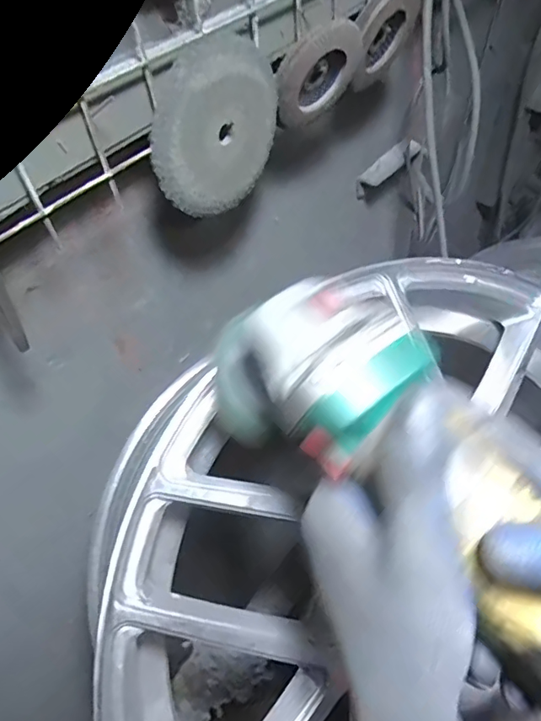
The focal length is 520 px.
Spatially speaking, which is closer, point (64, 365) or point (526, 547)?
point (526, 547)

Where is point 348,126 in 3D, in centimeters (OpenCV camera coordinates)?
(9.6, -28.7, 63.1)

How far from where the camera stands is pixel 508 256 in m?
1.023

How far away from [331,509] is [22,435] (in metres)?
0.350

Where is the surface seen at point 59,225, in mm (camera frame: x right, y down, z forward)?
(-162, -104, 395)

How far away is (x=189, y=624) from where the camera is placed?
0.301 metres

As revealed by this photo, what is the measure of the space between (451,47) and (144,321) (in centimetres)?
48.5

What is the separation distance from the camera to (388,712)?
0.206m

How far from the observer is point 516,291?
0.429 m

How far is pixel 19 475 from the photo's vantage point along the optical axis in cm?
49.6

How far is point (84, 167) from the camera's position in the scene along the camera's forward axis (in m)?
0.343

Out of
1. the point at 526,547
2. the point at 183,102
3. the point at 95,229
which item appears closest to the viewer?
the point at 526,547

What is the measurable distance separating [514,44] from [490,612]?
1.084 metres

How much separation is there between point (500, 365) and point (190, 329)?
0.330 meters

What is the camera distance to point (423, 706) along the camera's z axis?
0.677ft

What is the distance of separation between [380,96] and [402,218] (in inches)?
8.86

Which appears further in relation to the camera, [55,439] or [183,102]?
[55,439]

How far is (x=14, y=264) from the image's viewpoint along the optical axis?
1.277ft

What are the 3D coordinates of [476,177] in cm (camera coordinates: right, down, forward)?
(48.2, -42.9, 120.5)

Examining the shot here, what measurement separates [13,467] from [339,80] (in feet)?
1.526

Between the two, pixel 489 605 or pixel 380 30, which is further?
pixel 380 30

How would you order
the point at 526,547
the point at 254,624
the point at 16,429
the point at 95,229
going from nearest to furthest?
1. the point at 526,547
2. the point at 254,624
3. the point at 95,229
4. the point at 16,429

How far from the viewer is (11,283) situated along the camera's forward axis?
0.398 metres
